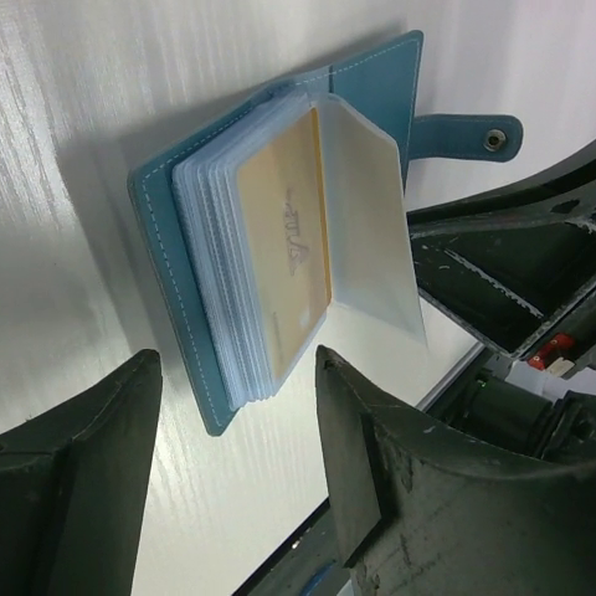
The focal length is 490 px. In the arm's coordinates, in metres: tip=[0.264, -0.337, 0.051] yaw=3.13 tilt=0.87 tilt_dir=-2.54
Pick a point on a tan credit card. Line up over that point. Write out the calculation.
Tan credit card: at (281, 189)
Going straight down, the gripper lands at: (201, 341)
Error right in the picture ≈ 0.031 m
Error up in the picture ≈ 0.046 m
Picture right, in the arm's axes = (cos(yaw), sin(yaw)) = (cos(3.13), sin(3.13)) = (-1.000, 0.012)
Picture up, in the arm's axes = (-sin(yaw), cos(yaw)) = (-0.012, -1.000)
Move = error right * picture right + error up * picture up = 0.031 * (-1.000, 0.012) + 0.046 * (-0.012, -1.000) = (-0.032, -0.046) m
New position = tip + move = (0.264, -0.337) + (-0.032, -0.046) = (0.232, -0.383) m
Distance to move = sqrt((-0.032)^2 + (-0.046)^2) = 0.056 m
Already lined up (within 0.02 m)? 0.056 >= 0.02, so no
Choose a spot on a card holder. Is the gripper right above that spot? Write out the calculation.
Card holder: at (378, 81)
Going straight down, the gripper lands at: (201, 341)
Error right in the picture ≈ 0.097 m
Error up in the picture ≈ 0.078 m
Picture right, in the arm's axes = (cos(yaw), sin(yaw)) = (cos(3.13), sin(3.13)) = (-1.000, 0.012)
Picture up, in the arm's axes = (-sin(yaw), cos(yaw)) = (-0.012, -1.000)
Move = error right * picture right + error up * picture up = 0.097 * (-1.000, 0.012) + 0.078 * (-0.012, -1.000) = (-0.098, -0.077) m
New position = tip + move = (0.264, -0.337) + (-0.098, -0.077) = (0.166, -0.414) m
Distance to move = sqrt((-0.098)^2 + (-0.077)^2) = 0.125 m
Lined up (within 0.02 m)? 0.125 >= 0.02, so no
